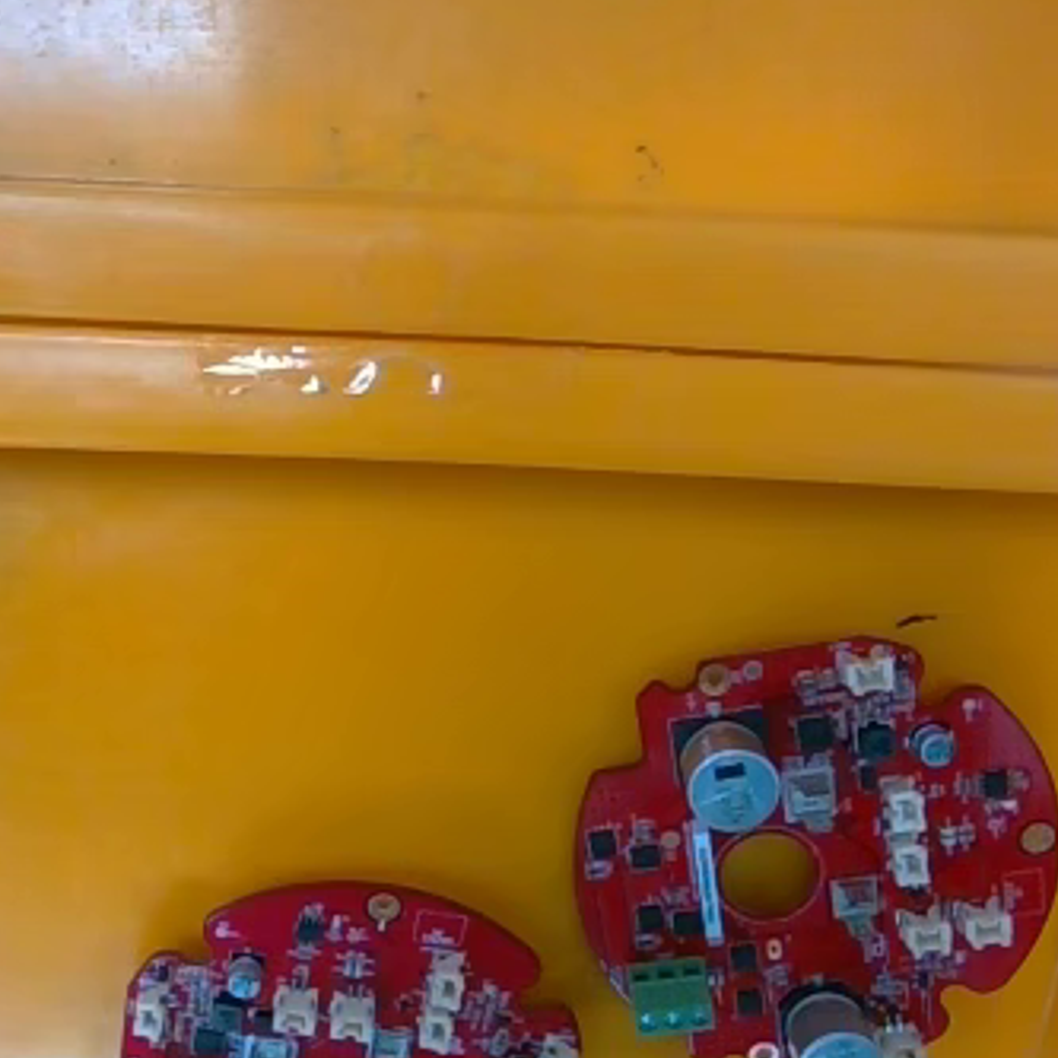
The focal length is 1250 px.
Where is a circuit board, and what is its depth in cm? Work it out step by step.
Location: (922, 853)
Opposite edges: (637, 763), (1012, 972)
Span in pixels = √((1012 − 637)² + (972 − 763)²) = 429 px
Real span ≈ 8.4 cm
Distance = focal length × real span / span in pixels = 1250 × 8.4 / 429 = 24.5 cm
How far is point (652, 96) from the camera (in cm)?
20.6
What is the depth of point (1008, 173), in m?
0.211
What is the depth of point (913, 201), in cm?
21.2
